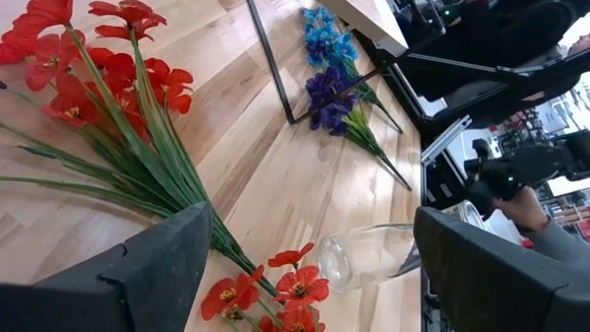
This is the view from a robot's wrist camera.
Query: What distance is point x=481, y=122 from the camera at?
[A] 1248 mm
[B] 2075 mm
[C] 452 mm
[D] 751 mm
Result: [D] 751 mm
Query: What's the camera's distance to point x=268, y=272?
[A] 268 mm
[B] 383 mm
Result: [A] 268 mm
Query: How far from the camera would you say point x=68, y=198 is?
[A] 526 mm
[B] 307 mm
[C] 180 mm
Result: [C] 180 mm
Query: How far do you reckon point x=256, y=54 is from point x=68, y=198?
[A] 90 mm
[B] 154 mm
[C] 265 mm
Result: [C] 265 mm
